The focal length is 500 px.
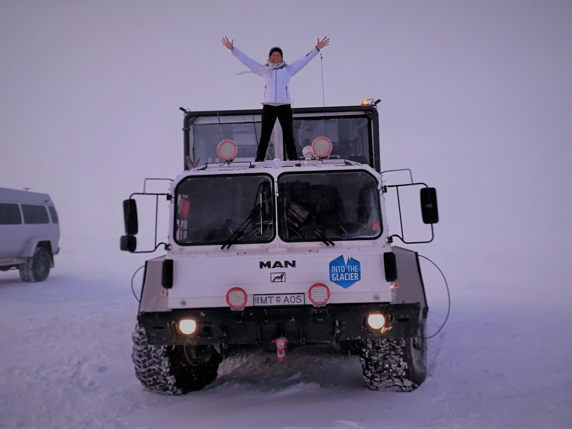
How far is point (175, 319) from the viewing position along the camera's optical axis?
4531mm

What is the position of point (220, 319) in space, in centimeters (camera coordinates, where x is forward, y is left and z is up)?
(451, 59, -94)

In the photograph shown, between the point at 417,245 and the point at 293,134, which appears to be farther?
the point at 417,245

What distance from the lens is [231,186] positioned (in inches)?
200

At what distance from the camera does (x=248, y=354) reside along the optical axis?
22.5 feet

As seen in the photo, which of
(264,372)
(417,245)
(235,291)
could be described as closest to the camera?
(235,291)

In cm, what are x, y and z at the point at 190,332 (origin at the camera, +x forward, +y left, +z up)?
(454, 87, -106)

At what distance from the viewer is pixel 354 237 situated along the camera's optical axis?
497cm

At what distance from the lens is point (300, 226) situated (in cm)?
498

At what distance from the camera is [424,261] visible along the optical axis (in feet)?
70.8

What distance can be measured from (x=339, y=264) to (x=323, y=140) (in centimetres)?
153

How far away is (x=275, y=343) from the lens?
4.53 meters

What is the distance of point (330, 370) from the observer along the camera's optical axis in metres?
5.95

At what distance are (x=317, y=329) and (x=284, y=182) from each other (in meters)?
1.49

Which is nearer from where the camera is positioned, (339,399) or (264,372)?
(339,399)

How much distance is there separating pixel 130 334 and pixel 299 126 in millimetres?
4223

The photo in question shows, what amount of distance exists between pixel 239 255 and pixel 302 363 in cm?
227

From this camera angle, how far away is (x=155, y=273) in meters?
4.74

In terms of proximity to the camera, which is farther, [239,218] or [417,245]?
[417,245]

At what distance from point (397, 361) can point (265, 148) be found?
2902mm

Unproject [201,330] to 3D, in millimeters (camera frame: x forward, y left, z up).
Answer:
(4548, 760, -1054)

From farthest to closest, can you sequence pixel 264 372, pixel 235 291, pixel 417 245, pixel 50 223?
1. pixel 417 245
2. pixel 50 223
3. pixel 264 372
4. pixel 235 291

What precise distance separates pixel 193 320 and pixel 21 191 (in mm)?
12204
